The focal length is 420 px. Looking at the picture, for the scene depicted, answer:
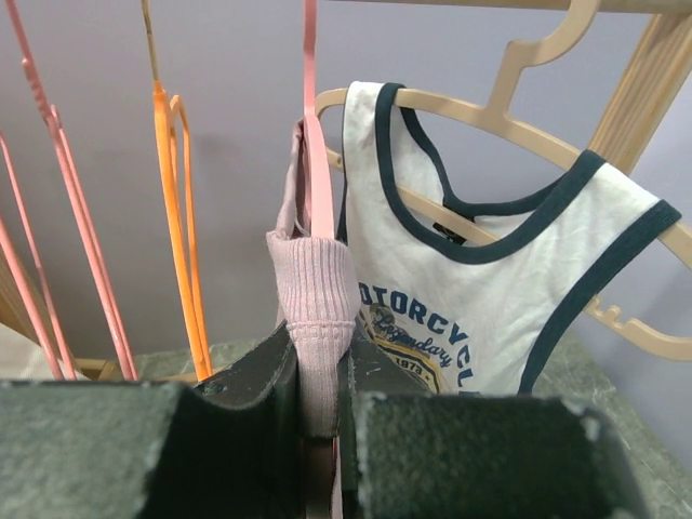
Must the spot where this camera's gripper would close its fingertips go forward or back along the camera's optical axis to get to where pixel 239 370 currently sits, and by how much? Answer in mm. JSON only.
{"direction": "back", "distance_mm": 63}

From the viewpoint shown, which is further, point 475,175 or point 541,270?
point 475,175

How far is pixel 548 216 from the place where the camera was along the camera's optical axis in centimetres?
32.1

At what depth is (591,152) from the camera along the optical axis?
290 millimetres

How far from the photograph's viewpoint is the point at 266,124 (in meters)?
0.508

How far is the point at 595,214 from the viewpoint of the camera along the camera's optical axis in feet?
0.974

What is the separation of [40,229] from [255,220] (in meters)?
0.262

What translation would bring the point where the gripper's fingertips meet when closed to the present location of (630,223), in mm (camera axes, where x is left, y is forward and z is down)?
(-198, 132, -44)

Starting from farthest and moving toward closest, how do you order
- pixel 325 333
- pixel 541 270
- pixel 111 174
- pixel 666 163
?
pixel 666 163 → pixel 111 174 → pixel 541 270 → pixel 325 333

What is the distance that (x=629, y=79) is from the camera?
361mm

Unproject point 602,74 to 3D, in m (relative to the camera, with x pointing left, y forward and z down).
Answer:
(-0.365, 0.591, -0.266)

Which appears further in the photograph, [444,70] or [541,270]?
[444,70]

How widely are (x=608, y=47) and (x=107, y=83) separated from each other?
24.64 inches

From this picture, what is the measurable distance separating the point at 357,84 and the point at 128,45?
233 mm

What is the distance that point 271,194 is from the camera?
1.873 ft

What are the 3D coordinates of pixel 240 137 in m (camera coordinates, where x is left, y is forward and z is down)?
(0.126, 0.510, -0.150)

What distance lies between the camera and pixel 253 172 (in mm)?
544

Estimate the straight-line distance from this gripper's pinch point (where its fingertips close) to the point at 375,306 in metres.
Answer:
0.346

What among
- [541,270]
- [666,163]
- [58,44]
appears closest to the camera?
[541,270]

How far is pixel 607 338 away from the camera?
76.4 cm

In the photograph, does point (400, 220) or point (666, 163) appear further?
point (666, 163)

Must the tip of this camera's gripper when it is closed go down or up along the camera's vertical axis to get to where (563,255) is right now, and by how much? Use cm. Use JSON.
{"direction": "up", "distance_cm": 2.3}

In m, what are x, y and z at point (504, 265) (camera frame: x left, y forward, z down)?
(-0.138, 0.364, 0.003)

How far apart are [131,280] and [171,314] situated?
8.5cm

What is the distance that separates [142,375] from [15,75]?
436mm

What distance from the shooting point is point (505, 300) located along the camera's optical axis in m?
0.369

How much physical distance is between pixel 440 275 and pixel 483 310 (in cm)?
5.5
